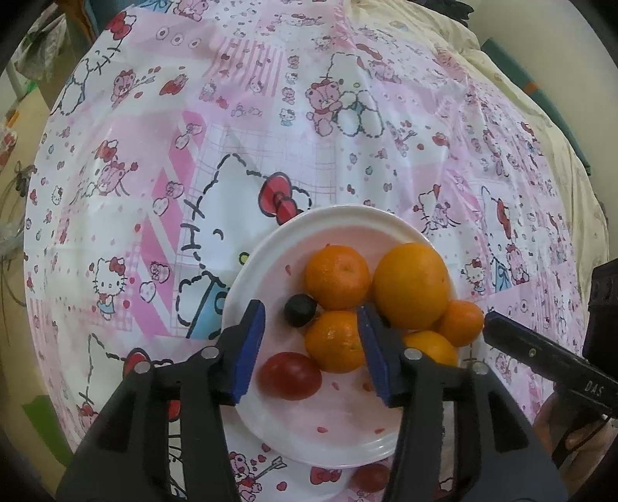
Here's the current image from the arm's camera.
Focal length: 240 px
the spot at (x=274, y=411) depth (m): 0.127
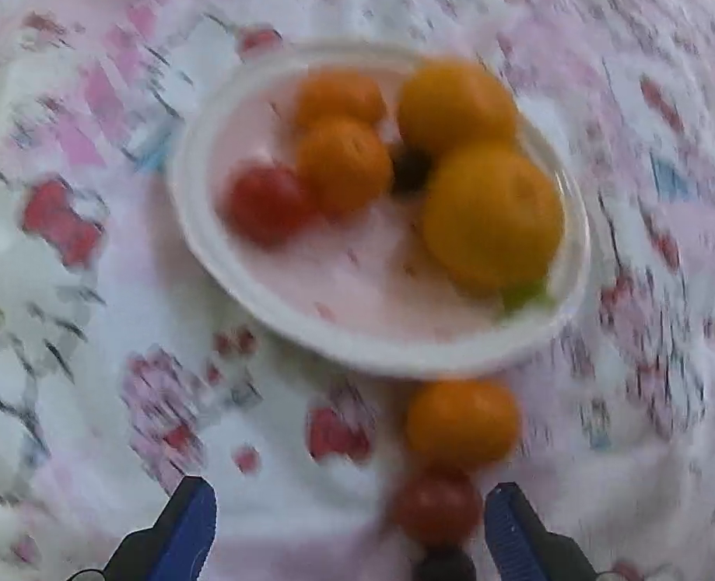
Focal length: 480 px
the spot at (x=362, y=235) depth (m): 0.220
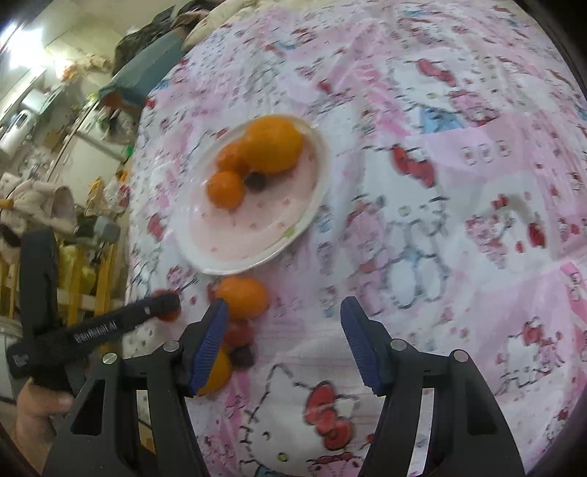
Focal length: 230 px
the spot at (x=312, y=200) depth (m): 0.189
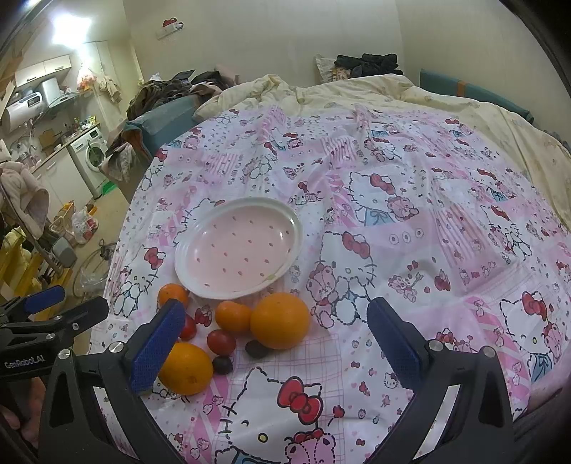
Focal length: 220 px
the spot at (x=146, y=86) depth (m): 0.662
